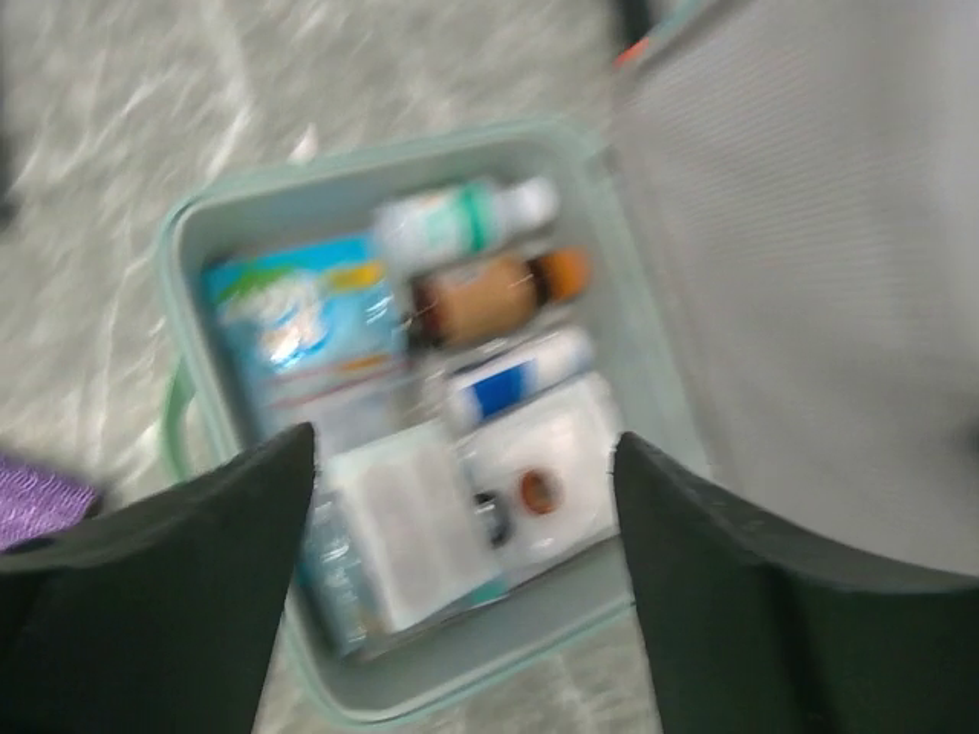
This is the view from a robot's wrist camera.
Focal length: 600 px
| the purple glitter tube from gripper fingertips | 274 mm |
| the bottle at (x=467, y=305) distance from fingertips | 185 mm |
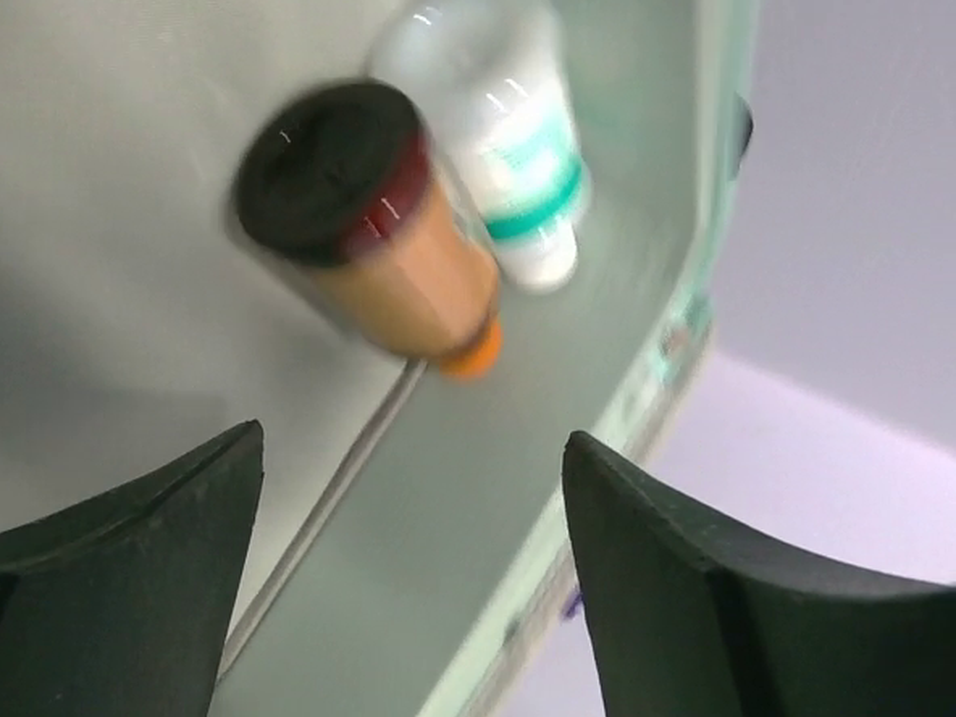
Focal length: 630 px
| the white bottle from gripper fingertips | 91 mm |
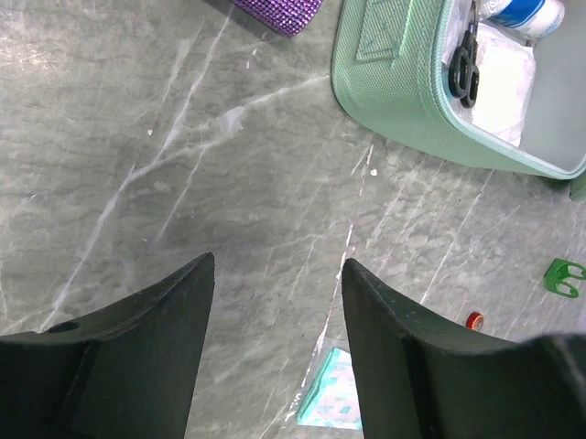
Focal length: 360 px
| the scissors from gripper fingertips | 207 mm |
